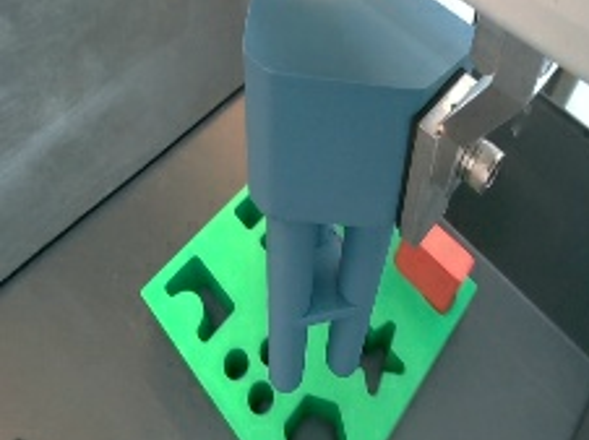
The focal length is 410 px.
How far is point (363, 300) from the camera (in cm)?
18.5
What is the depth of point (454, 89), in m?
0.12
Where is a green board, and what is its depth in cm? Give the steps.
Position in the image: (225, 342)
Edge pixels: (159, 273), (397, 417)
Size in the image = √((397 - 159)² + (417 - 273)²) = 278 px
True size ≈ 24.0 cm
Distance = focal length × true size / size in the image = 410 × 24.0 / 278 = 35.4 cm
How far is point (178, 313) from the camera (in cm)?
37.0
